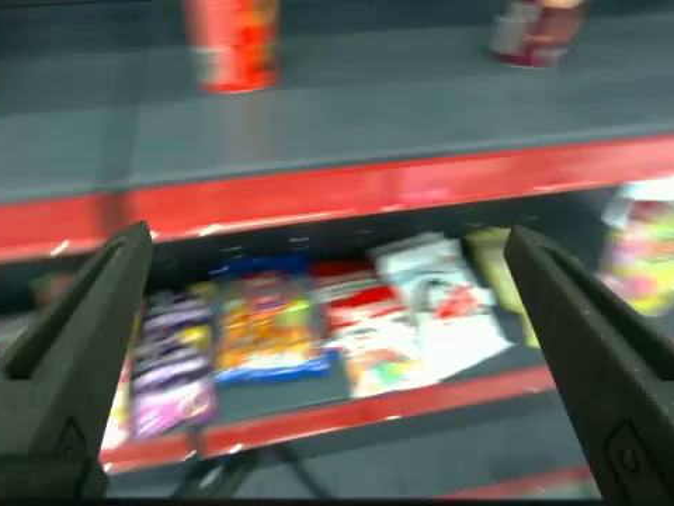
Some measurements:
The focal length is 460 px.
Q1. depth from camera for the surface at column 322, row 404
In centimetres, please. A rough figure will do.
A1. 66 centimetres or so.

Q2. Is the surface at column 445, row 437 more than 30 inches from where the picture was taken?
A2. Yep

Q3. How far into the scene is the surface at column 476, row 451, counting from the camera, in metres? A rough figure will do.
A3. 1.02 metres from the camera.

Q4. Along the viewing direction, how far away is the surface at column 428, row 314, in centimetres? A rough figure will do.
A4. Close to 75 centimetres.

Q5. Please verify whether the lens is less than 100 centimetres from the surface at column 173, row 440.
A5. Yep

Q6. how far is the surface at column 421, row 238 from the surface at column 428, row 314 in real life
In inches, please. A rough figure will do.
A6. About 7 inches.

